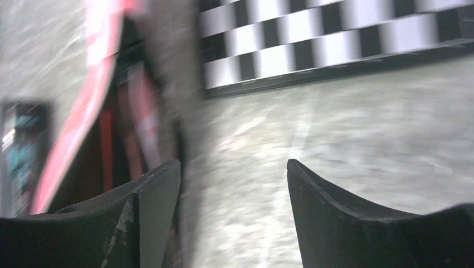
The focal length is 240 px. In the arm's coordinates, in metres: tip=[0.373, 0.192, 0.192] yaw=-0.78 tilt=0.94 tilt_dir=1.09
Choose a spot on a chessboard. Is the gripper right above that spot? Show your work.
Chessboard: pixel (279, 43)
Going straight down, the gripper lands at: (289, 149)
Error right in the picture: about -0.008 m
Error up in the picture: about 0.132 m
Picture right, in the arm's axes = (cos(yaw), sin(yaw)) = (cos(-0.78), sin(-0.78)) = (0.711, -0.703)
Picture up, in the arm's axes = (-sin(yaw), cos(yaw)) = (0.703, 0.711)
Move = error right * picture right + error up * picture up = -0.008 * (0.711, -0.703) + 0.132 * (0.703, 0.711) = (0.087, 0.099) m
Target = tip + move = (0.373, 0.192) + (0.087, 0.099) = (0.460, 0.291) m
Length of the move = sqrt(0.087^2 + 0.099^2) = 0.132 m
Lined up (within 0.02 m)? 0.132 >= 0.02, so no
